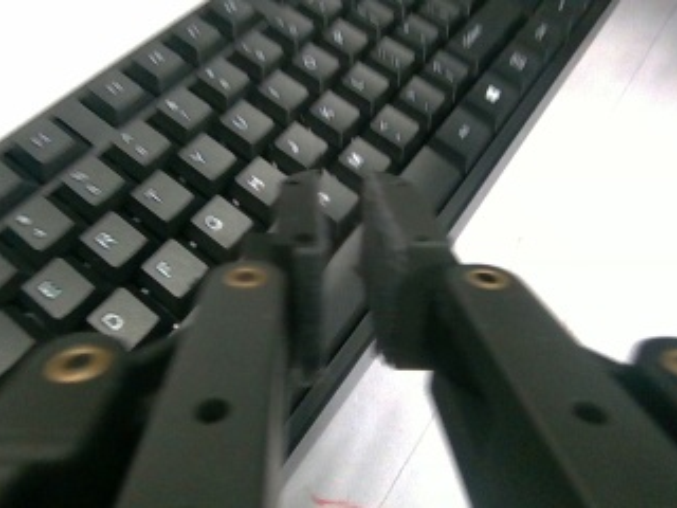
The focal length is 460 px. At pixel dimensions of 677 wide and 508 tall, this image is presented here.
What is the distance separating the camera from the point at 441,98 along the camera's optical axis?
0.168 m

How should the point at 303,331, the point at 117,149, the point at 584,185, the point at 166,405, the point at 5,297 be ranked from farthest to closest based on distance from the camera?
the point at 584,185 → the point at 117,149 → the point at 5,297 → the point at 303,331 → the point at 166,405

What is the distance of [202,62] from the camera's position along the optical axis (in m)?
0.161

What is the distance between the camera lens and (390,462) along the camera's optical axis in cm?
12.9

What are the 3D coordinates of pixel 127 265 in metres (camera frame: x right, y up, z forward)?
(-0.058, -0.003, 0.123)

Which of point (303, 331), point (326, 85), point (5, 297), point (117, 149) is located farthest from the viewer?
point (326, 85)

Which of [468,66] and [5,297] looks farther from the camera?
[468,66]

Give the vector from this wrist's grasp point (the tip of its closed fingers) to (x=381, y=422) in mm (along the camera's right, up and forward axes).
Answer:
(15, -53, 26)

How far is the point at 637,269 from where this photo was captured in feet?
0.563

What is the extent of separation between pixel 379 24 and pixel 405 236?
5.10 inches

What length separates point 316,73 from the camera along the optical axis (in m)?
0.162

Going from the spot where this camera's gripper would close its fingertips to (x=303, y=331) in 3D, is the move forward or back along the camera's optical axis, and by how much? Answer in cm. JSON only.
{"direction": "back", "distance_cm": 2.6}

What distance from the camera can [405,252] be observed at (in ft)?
0.262

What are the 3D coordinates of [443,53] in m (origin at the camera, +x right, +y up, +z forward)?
(0.040, 0.077, 0.178)

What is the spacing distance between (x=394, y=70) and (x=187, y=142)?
0.261 feet

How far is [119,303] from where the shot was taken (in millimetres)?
116

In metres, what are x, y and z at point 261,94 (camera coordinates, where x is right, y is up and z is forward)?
(-0.026, 0.054, 0.155)

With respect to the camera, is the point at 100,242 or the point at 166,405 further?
the point at 100,242

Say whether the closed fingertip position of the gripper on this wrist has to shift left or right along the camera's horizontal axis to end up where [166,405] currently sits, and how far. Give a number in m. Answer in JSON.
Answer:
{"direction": "left", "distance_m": 0.017}

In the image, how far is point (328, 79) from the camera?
165mm

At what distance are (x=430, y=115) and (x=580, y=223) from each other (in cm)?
7.1

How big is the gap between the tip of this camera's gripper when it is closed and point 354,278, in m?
0.027

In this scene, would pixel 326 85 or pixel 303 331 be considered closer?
pixel 303 331

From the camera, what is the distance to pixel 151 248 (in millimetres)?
127

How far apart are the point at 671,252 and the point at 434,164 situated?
0.099 metres

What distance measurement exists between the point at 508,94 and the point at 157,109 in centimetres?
12.7
